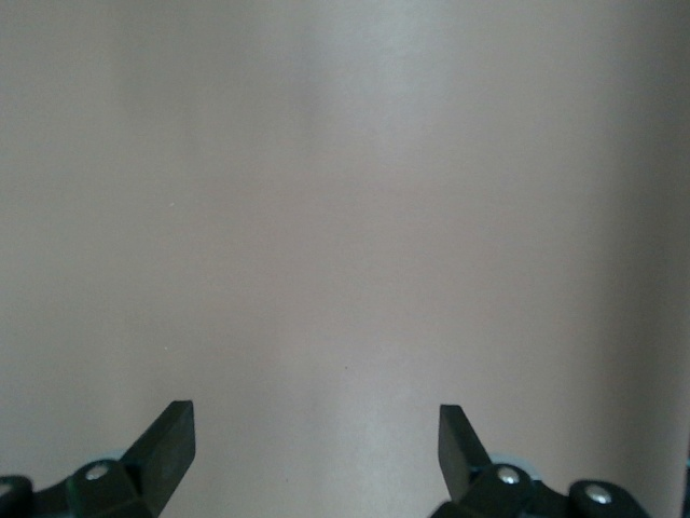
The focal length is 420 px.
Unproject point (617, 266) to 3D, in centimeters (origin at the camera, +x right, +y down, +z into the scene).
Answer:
(25.5, 0.5, 39.1)

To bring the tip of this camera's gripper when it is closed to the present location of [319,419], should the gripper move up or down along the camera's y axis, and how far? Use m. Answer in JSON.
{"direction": "down", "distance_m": 0.093}

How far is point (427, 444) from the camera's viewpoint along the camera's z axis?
409mm

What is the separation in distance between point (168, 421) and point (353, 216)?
269mm

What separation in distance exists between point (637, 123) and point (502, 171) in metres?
0.130

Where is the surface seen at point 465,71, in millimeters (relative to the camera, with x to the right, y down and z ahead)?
(103, -166, 365)

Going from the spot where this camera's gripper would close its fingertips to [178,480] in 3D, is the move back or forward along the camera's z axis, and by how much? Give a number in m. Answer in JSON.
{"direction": "back", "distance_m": 0.027}

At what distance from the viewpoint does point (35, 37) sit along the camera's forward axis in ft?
1.129

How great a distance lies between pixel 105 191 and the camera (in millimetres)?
363

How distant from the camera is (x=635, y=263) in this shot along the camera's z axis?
1.281ft

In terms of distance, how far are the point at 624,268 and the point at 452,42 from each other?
263 mm

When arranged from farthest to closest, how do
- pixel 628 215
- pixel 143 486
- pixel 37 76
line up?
pixel 628 215
pixel 37 76
pixel 143 486

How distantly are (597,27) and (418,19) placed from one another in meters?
0.159

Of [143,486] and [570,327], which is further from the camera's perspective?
[570,327]

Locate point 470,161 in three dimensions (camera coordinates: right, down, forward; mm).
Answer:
(111, -90, 375)

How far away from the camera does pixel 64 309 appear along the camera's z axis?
14.71 inches

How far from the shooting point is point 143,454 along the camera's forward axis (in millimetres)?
115

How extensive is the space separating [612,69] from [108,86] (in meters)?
0.442

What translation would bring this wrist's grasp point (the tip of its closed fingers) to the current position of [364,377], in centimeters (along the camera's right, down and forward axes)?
(2.7, 5.1, 23.3)

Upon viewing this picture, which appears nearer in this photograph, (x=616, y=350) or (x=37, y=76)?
(x=37, y=76)

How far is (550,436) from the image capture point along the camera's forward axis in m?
0.412

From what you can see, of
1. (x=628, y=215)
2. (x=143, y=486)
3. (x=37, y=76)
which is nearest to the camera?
(x=143, y=486)

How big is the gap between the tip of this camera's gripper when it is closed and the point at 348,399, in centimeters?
24.7

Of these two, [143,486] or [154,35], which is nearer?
[143,486]

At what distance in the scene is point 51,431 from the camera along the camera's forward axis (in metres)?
0.387

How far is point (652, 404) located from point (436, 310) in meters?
0.236

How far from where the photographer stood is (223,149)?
36.4 centimetres
